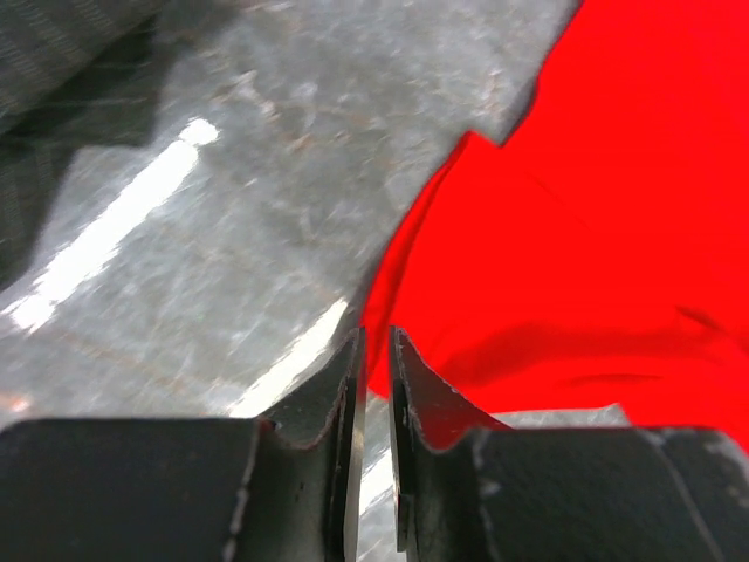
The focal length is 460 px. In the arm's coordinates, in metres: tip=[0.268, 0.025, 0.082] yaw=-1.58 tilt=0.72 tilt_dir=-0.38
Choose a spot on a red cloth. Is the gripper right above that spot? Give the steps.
Red cloth: pixel (565, 269)
Going straight down, the gripper lands at: (330, 290)
Offset right in the image ~ 0.129 m
Offset up in the image ~ 0.003 m
Image right, in the arm's axes = (cos(yaw), sin(yaw)) = (cos(-1.58), sin(-1.58)) = (-0.009, -1.000)
Image up, in the arm's axes = (-sin(yaw), cos(yaw)) = (1.000, -0.009)
Move = offset right * image right + offset up * image up = 0.129 * (-0.009, -1.000) + 0.003 * (1.000, -0.009) = (0.002, -0.129) m
New position = tip + move = (0.268, 0.025) + (0.002, -0.129) = (0.270, -0.104) m
Distance to move = sqrt(0.002**2 + (-0.129)**2) = 0.129 m
Lined up (within 0.02 m)? 0.129 >= 0.02, so no
